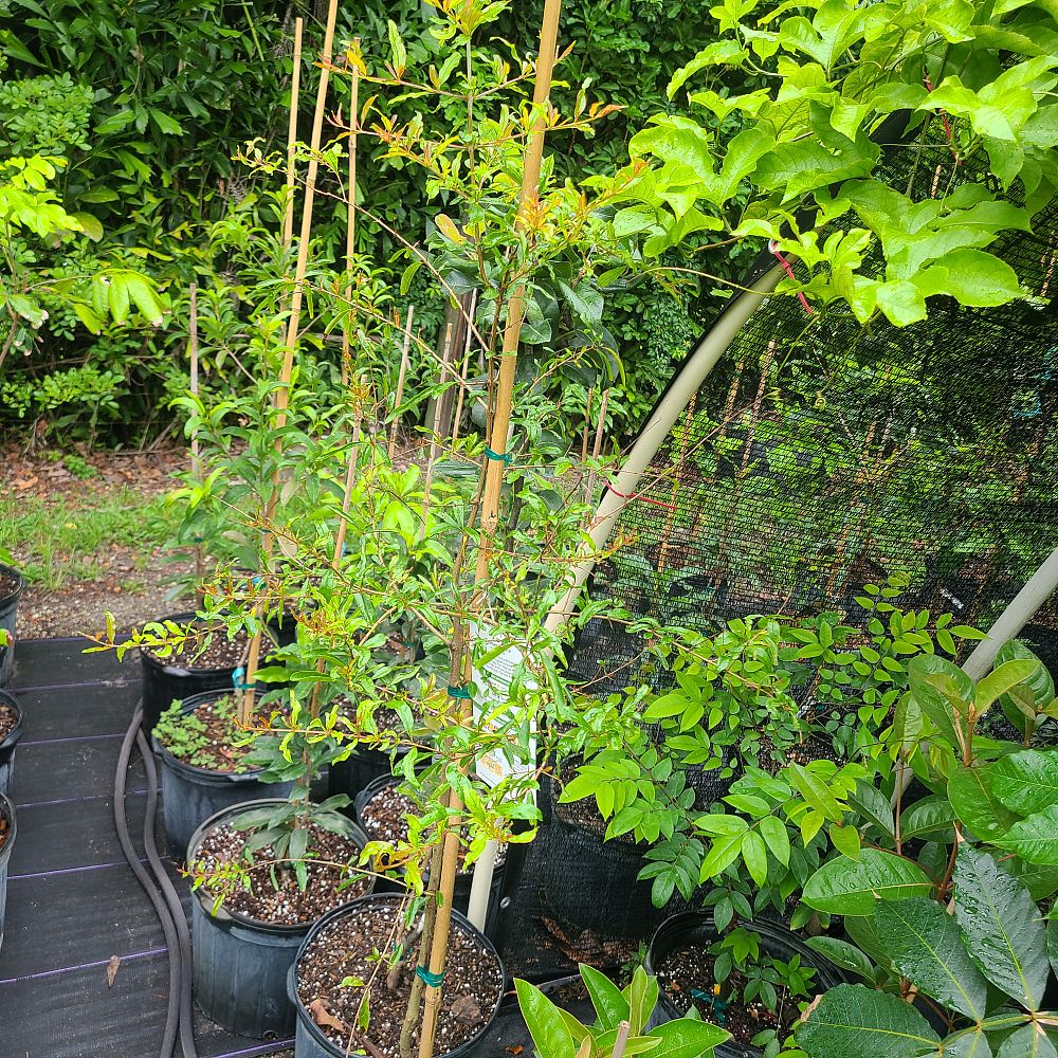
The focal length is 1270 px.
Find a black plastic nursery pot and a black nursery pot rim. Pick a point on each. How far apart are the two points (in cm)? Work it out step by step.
Black plastic nursery pot: pixel (241, 956), depth ~ 197.1 cm
Black nursery pot rim: pixel (705, 929), depth ~ 196.5 cm
Difference across the image ~ 71.9 cm
Depth difference = 197.1 - 196.5 = 0.6 cm
Total distance = sqrt(difference across the image**2 + depth difference**2) = sqrt(71.9**2 + 0.6**2) = 71.9 cm
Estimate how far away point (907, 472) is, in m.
1.810
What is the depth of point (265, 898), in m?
2.026
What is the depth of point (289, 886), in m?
2.057
